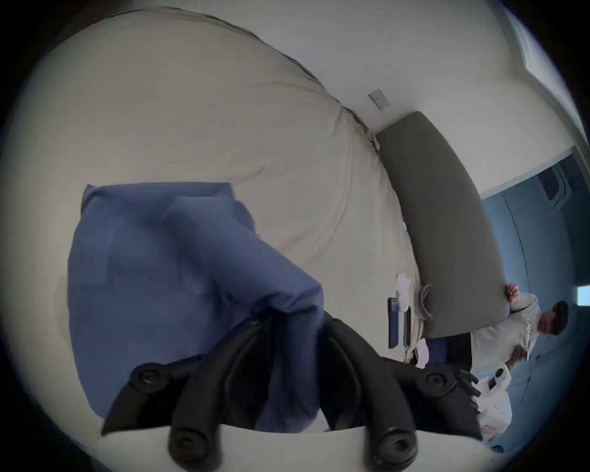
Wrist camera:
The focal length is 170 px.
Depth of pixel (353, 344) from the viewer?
7 centimeters

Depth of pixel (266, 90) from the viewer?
35 centimeters

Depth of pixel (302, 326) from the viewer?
9 centimeters

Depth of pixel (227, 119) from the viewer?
23 centimeters

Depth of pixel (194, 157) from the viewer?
18 centimeters

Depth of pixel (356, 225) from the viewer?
41 centimeters

